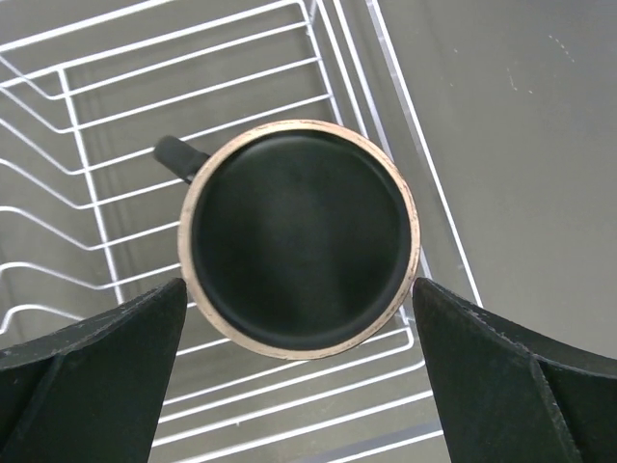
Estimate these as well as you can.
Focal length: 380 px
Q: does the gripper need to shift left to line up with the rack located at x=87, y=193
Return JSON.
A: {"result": true}
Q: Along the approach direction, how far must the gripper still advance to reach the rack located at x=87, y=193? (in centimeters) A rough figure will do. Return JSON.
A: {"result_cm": 14}
